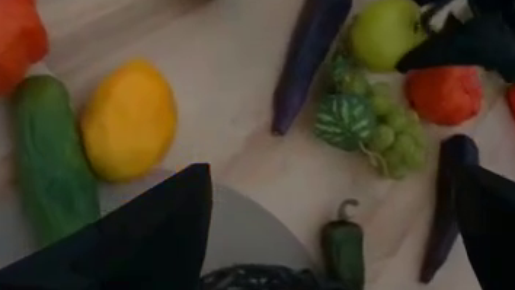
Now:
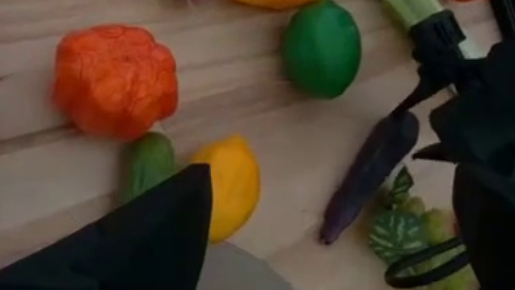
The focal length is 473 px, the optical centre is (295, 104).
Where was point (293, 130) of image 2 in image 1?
[207, 35]
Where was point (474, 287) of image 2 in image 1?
[433, 149]
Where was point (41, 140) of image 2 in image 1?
out of view
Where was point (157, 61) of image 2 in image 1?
out of view
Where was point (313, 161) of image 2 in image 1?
[238, 63]
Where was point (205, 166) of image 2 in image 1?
on the gripper
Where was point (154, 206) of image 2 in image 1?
on the gripper
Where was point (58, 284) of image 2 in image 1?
on the gripper
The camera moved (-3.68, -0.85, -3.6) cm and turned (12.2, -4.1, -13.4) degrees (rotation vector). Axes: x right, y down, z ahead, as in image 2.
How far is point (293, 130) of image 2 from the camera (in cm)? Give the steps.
Same point in image 1: (207, 35)
Lens distortion: small
Corrected for the turn = (207, 35) rotated by (-12.2, 4.1, 13.4) degrees = (249, 121)
Parallax in x = 249 - 293 = -44 px
Pixels from centre = 249 - 295 = -46 px
Depth = (focal length × move right - pixels from centre × move ahead) / parallax = (473 × (-3.68) - (-46) × (-3.6)) / (-44) = (-1740.64 - 165.6) / (-44) = -1906.24 / (-44) = 43.3 cm
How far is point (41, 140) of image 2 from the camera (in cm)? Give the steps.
Same point in image 1: out of view, so can't triangulate
Estimated depth ≈ 30.4 cm
